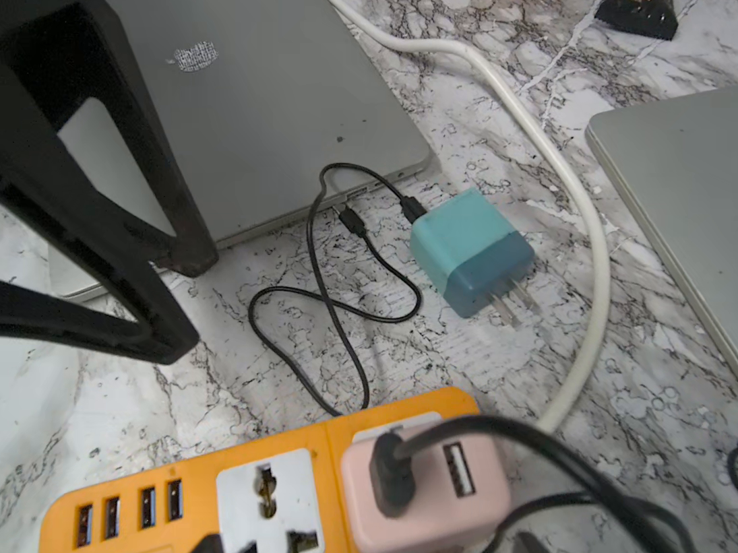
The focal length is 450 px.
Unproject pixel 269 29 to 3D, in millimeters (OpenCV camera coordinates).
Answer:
(-75, -171, 351)

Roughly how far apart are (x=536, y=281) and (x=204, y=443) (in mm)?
175

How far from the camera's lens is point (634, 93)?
11.97 inches

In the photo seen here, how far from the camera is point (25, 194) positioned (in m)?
0.099

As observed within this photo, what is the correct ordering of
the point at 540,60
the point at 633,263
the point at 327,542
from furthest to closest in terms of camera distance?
the point at 540,60 → the point at 633,263 → the point at 327,542

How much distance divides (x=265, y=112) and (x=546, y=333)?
8.37 inches

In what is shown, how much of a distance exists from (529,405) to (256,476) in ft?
0.392

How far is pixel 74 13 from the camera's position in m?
0.129

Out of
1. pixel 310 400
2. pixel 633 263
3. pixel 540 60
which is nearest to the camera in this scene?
pixel 310 400

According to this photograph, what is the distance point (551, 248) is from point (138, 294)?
20.2 centimetres

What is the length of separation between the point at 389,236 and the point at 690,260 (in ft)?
0.490

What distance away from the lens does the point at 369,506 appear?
109 mm

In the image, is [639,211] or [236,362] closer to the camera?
[236,362]

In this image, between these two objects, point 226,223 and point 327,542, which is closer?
point 327,542

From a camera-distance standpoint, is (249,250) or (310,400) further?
(249,250)

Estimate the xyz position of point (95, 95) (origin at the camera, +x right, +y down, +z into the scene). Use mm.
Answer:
(-84, -51, 142)

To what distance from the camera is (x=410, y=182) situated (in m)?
0.275

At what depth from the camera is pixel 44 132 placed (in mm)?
98

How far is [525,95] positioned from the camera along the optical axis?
0.309m

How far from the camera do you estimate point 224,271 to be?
24.6cm

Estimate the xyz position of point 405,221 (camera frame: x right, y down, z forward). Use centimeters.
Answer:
(2.0, -2.9, 25.9)

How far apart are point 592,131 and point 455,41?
13.2 centimetres

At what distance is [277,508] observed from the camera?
0.153 metres
